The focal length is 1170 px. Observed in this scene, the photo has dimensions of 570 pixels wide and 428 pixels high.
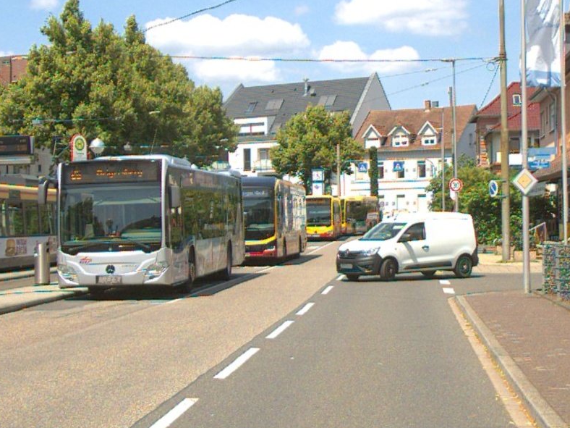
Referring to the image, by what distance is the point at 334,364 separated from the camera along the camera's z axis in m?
12.9

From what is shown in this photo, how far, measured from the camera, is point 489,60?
43201 mm

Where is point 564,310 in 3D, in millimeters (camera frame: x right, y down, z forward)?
(4651, 1525, 19392)

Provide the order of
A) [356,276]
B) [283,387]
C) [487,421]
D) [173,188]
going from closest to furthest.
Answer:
1. [487,421]
2. [283,387]
3. [173,188]
4. [356,276]

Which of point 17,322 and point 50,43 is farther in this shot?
point 50,43

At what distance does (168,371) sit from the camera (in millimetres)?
12256

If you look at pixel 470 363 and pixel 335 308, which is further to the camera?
pixel 335 308

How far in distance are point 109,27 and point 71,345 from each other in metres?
58.4

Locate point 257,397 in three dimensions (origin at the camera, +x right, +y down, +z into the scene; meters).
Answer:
(-0.24, 1.57, 10.42)

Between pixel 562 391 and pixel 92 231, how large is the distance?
17460 millimetres

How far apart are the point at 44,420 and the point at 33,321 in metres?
10.1

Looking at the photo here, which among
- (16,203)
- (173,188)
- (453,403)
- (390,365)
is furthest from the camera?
(16,203)

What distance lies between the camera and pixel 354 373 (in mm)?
12190

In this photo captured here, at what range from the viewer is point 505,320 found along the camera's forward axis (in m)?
17.7

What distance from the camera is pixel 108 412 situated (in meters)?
9.57

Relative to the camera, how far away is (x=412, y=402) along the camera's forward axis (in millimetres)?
10281

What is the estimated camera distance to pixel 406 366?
12901mm

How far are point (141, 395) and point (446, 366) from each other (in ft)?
12.8

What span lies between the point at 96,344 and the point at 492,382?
5653 mm

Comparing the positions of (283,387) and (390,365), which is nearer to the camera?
(283,387)

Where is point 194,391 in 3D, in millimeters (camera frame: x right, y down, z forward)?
(-841, 1566, 10789)

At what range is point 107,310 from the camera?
21.8m

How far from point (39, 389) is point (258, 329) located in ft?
22.4
